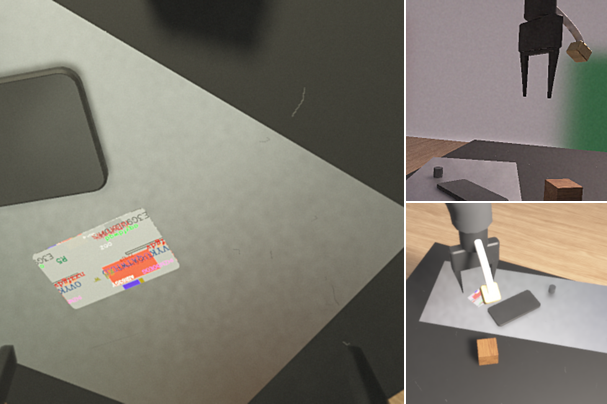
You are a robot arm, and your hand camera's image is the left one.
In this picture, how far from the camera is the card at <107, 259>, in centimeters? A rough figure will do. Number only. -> 36
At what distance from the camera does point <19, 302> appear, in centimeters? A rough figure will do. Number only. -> 38
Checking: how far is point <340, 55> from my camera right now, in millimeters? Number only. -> 294
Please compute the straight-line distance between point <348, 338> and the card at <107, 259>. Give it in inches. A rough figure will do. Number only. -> 8
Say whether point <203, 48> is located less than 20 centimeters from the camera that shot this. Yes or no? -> no
